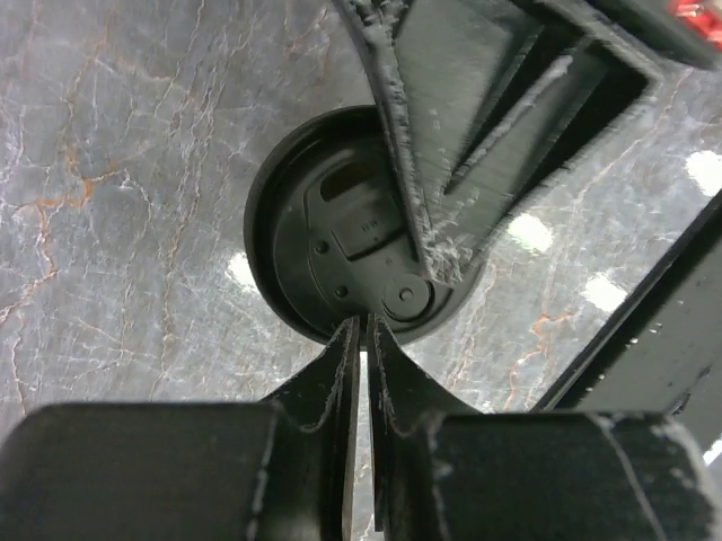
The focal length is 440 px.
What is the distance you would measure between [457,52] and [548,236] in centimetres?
19.6

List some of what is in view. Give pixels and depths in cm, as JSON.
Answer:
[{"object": "black lid", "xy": [327, 238], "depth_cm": 14.3}]

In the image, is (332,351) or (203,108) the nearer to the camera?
(332,351)

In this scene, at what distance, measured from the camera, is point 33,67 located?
0.209 metres

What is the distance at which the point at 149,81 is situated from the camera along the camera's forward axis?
0.218 m

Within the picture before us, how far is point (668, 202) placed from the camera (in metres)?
0.275

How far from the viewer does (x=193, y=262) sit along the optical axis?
9.55 inches

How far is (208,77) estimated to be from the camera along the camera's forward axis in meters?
0.221

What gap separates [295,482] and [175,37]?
23.7cm

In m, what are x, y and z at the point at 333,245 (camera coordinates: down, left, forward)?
(-0.009, 0.011, 0.143)

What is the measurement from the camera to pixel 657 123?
0.855 ft

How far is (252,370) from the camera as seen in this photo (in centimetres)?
26.3

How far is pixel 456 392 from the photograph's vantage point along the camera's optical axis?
287 mm

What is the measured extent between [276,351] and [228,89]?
146 mm

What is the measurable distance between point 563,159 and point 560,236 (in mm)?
169

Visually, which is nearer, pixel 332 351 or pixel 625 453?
pixel 625 453

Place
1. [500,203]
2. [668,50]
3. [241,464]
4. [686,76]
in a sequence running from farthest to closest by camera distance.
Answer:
[686,76], [500,203], [668,50], [241,464]

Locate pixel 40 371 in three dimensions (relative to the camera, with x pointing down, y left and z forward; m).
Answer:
(0.056, 0.184, 0.246)
